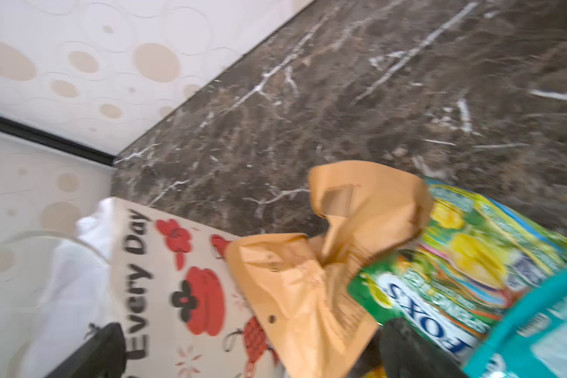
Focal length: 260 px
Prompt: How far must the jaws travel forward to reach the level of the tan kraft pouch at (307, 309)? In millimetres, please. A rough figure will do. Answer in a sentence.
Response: The approach depth from the fingertips to the tan kraft pouch at (307, 309) is about 118 mm.

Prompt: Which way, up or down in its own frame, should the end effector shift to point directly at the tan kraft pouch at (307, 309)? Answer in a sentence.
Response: To aim directly at the tan kraft pouch at (307, 309), the end effector must shift, in its own frame, down.

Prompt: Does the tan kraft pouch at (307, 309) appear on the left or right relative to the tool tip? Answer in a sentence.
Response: The tan kraft pouch at (307, 309) is positioned to the gripper's right.

